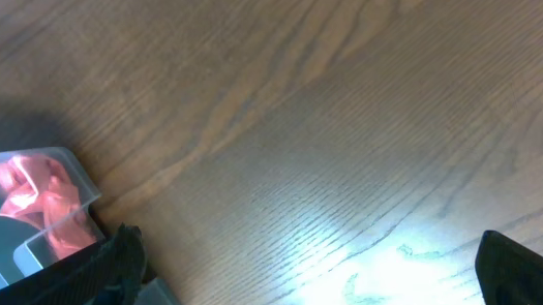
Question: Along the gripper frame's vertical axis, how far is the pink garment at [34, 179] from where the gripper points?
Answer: 8.4 centimetres down

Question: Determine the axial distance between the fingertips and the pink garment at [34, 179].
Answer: approximately 17.0 centimetres

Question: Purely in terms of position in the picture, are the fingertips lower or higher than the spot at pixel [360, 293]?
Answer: higher

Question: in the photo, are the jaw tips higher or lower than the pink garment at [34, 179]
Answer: lower

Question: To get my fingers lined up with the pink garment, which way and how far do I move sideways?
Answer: 23.8 centimetres to the left

